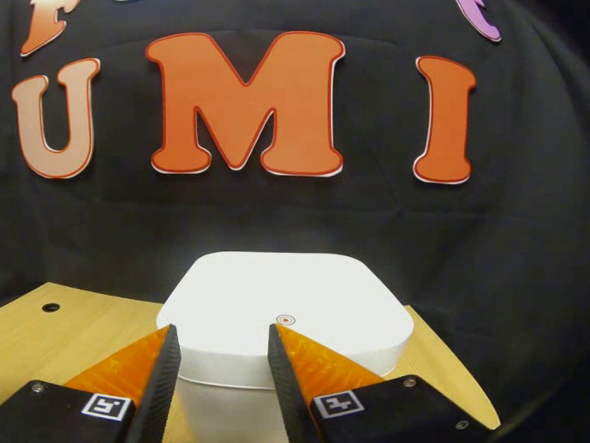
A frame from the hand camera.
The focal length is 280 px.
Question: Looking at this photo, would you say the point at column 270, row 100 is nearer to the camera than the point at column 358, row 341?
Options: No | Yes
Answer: No

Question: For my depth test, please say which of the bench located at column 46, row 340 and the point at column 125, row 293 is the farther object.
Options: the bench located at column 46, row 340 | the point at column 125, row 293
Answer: the point at column 125, row 293

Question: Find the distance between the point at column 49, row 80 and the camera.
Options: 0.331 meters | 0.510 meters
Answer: 0.331 meters

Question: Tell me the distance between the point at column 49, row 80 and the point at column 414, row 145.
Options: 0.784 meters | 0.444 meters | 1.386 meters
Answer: 0.784 meters

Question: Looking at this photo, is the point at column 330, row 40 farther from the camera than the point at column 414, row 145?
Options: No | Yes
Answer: No

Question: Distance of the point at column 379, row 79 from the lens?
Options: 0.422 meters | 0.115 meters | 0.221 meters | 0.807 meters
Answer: 0.422 meters

